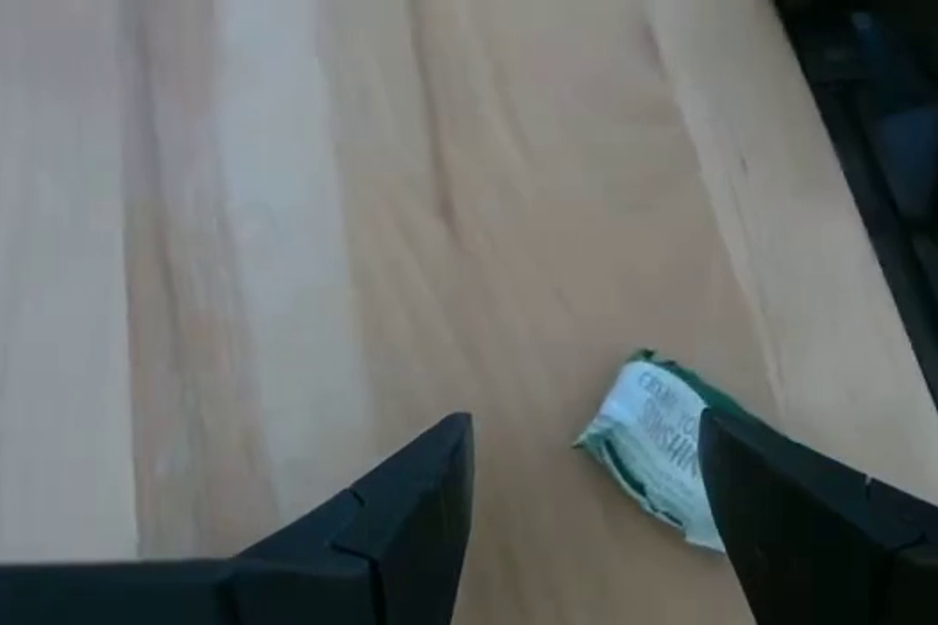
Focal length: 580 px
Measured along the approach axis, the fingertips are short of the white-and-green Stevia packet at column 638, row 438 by 0.018 m.
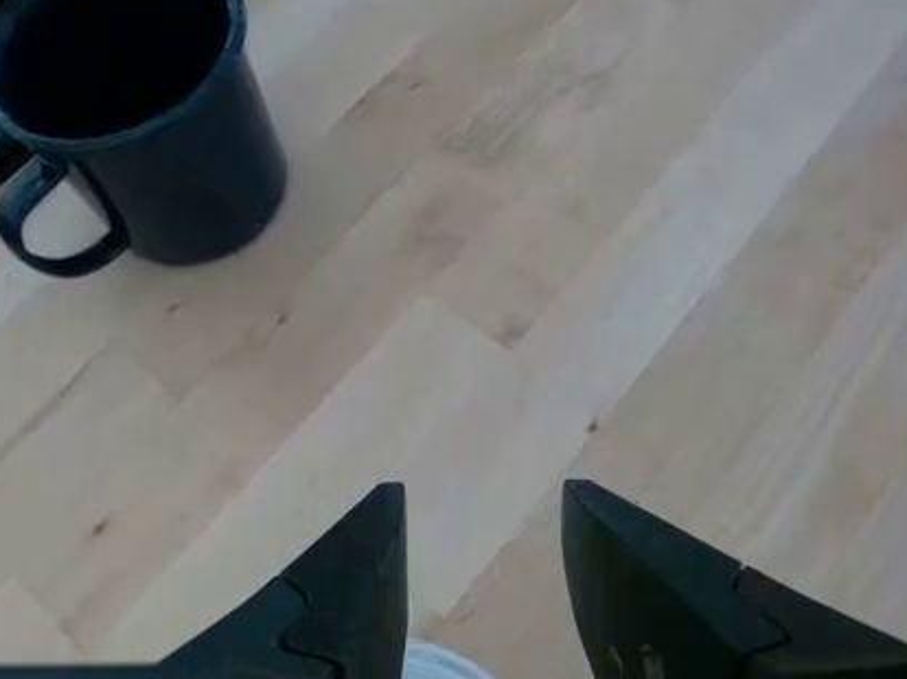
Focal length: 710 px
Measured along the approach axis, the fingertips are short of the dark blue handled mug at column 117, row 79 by 0.238 m.
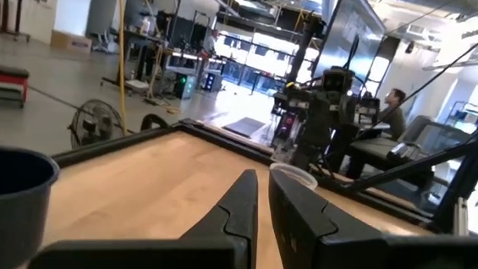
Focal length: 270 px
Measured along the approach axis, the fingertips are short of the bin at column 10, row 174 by 0.166 m.
